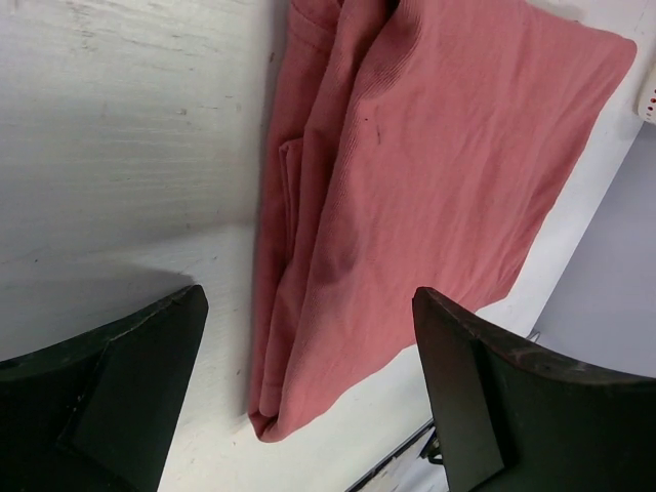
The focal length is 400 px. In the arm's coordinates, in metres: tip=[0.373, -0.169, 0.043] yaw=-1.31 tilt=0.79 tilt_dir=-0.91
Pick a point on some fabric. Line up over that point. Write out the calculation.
Fabric: at (434, 120)
Going straight down, the gripper lands at: (285, 280)
Error right in the image: about 0.075 m
Error up in the image: about 0.048 m
Image right, in the arm's axes = (cos(yaw), sin(yaw)) = (cos(-1.31), sin(-1.31)) = (0.258, -0.966)
Image up, in the arm's axes = (-sin(yaw), cos(yaw)) = (0.966, 0.258)
Move = error right * image right + error up * image up = 0.075 * (0.258, -0.966) + 0.048 * (0.966, 0.258) = (0.066, -0.060) m
Target = tip + move = (0.373, -0.169) + (0.066, -0.060) = (0.439, -0.229) m
Distance to move = sqrt(0.066^2 + (-0.060)^2) = 0.089 m
Lined up to begin with (within 0.02 m)? 0.089 >= 0.02, so no
